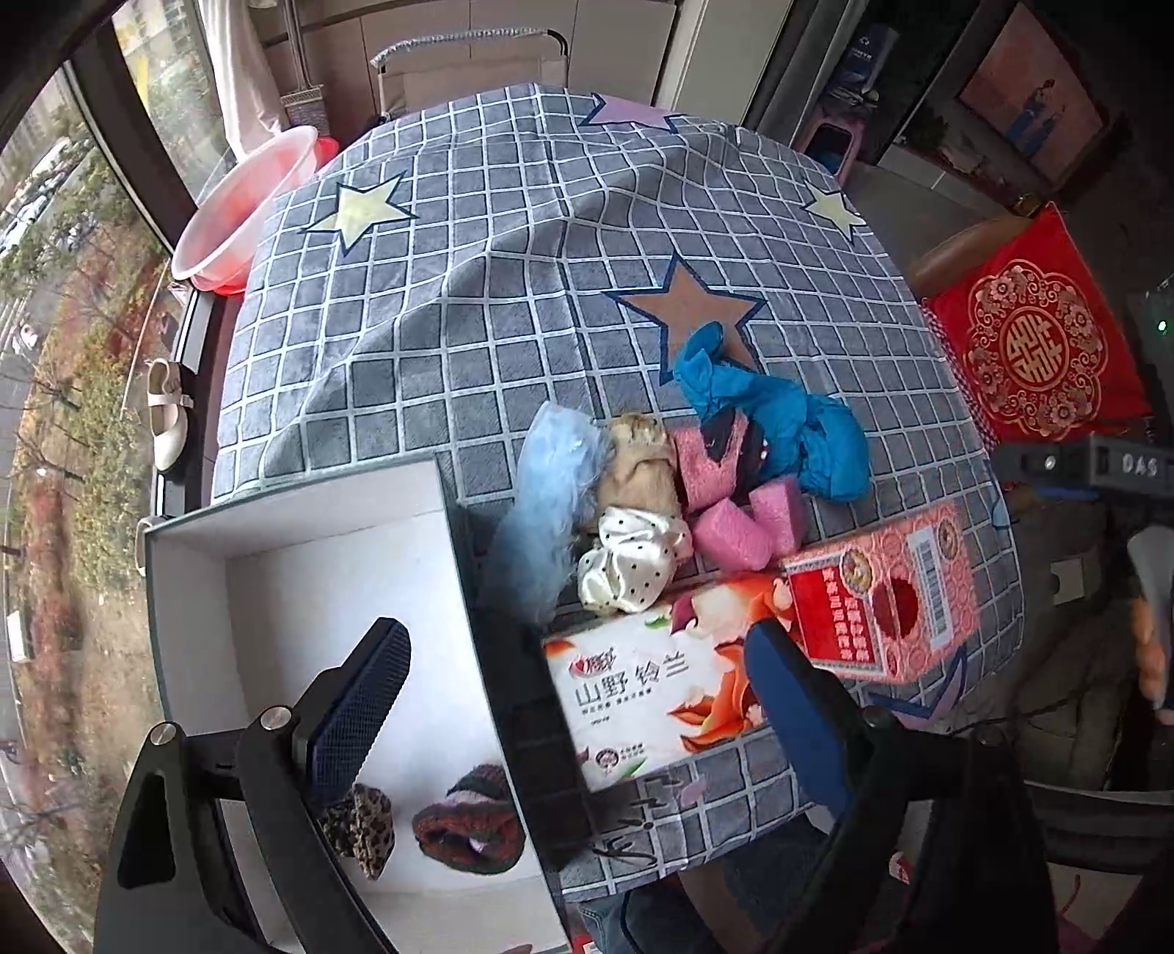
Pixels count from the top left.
In the image, is the tissue pack down or up with respect to the white open box at (309, 544)?
down
With the leopard scrunchie at (364, 826) as the reference, is the blue cloth at (778, 426) to its left or right in the image?
right
For moving the leopard scrunchie at (364, 826) to the blue cloth at (778, 426), state the direction in the image: up or down.
up
Relative to the white dotted scrunchie at (635, 566), how far left/right, up/down and forward/back is the leopard scrunchie at (364, 826), using the camera's directions? Report lengths in millimeters.
left by 156 mm, then down by 150 mm, then back by 65 mm
With respect to the camera, is the white dotted scrunchie at (635, 566) moved farther or closer when it's brought to the red basin at (243, 213)?
farther
right or left: where does the white open box at (309, 544) have to go to get to the white dotted scrunchie at (635, 566)?
right
